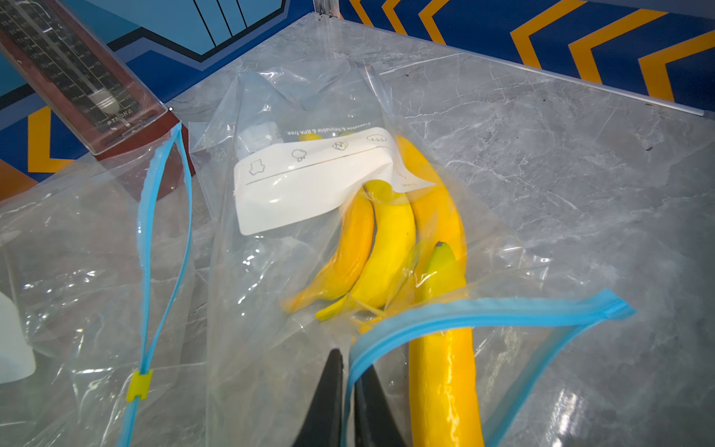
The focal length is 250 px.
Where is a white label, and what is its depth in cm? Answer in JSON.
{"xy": [294, 180], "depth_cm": 19.9}
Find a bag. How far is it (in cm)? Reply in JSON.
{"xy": [316, 171], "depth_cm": 20.0}
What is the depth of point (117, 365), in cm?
20.0
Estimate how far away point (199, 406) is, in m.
0.181
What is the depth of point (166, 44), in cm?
39.5
